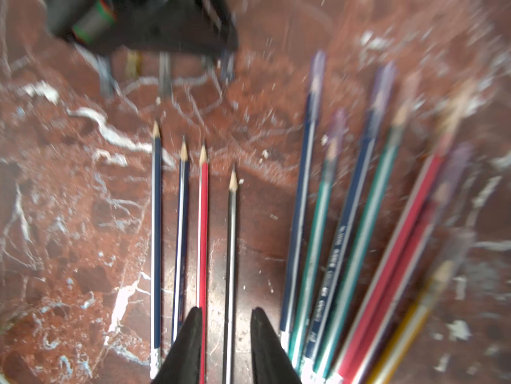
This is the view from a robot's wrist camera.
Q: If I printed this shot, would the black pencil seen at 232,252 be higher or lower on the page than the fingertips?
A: Higher
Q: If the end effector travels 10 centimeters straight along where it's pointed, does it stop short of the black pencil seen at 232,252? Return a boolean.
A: False
